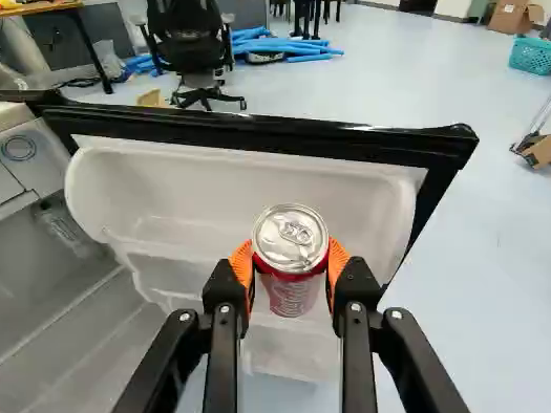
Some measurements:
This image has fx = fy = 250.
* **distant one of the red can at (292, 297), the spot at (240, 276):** the red can at (292, 297)
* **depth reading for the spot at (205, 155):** 27.8 cm
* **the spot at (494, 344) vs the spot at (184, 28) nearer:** the spot at (494, 344)
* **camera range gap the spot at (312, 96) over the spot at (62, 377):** 181.4 cm
